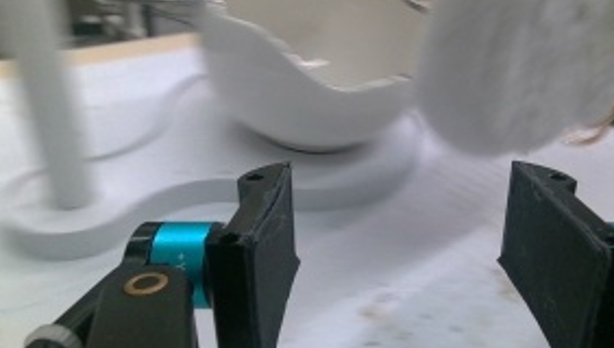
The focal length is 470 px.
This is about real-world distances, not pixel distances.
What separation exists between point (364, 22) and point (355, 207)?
12.8cm

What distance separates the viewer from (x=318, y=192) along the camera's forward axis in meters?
0.260

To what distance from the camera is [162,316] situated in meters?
0.067

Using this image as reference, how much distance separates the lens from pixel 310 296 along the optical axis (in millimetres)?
214

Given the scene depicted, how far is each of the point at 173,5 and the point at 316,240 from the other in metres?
0.954

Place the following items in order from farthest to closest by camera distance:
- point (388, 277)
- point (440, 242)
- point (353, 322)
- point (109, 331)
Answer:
point (440, 242)
point (388, 277)
point (353, 322)
point (109, 331)

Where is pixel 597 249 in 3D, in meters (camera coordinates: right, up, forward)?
(0.047, -0.012, 0.070)

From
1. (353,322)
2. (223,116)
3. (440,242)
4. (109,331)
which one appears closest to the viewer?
(109,331)

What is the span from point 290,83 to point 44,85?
0.101 m

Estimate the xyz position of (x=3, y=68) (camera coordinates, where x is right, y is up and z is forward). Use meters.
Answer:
(-0.211, 0.074, 0.360)

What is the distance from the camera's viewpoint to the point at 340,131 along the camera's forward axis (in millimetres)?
253

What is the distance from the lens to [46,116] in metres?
0.205

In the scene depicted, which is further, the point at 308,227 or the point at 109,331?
the point at 308,227

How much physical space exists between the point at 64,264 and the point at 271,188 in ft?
0.523

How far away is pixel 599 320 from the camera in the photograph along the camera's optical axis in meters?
0.071

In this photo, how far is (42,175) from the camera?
22.4cm

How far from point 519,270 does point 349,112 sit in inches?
5.84

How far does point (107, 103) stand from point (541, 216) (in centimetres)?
30.8

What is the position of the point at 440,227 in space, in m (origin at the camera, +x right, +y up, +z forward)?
(0.077, -0.031, 0.263)

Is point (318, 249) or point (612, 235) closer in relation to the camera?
point (612, 235)

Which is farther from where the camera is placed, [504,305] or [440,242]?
[440,242]

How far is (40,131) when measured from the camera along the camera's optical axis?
0.209m

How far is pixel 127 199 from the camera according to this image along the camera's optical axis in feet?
0.785
